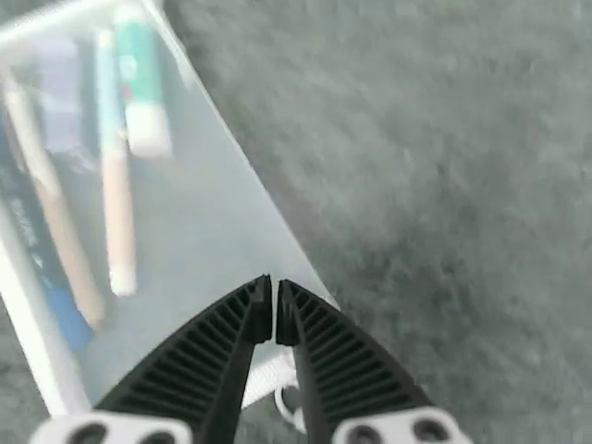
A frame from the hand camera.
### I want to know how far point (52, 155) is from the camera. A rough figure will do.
21 centimetres.

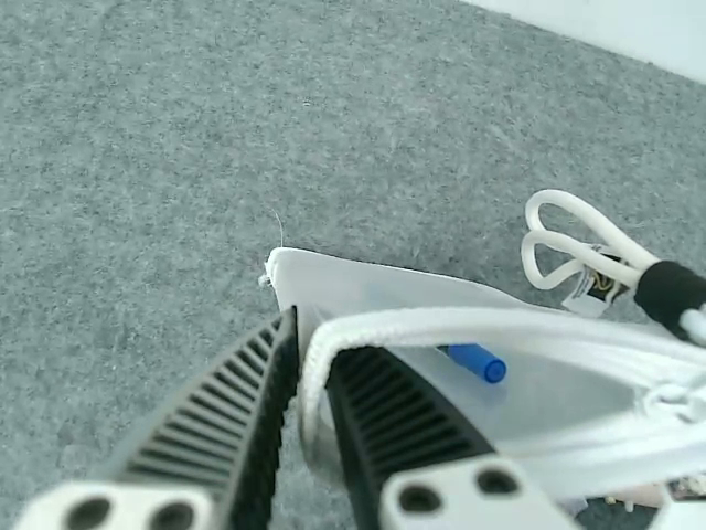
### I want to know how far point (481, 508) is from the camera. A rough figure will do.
7 centimetres.

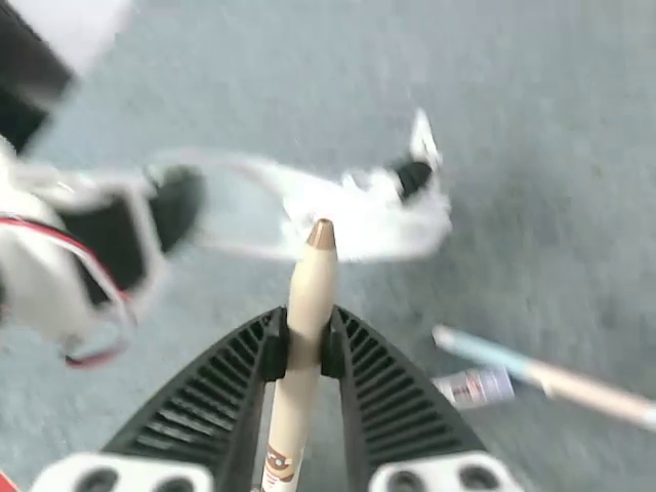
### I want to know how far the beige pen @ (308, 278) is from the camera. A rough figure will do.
12 centimetres.

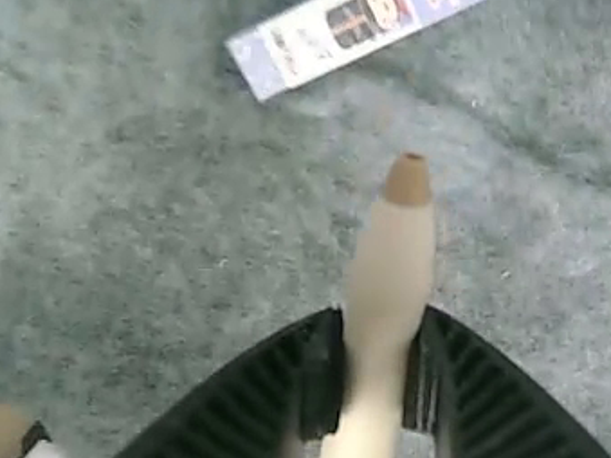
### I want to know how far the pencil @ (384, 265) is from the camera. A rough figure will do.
12 centimetres.

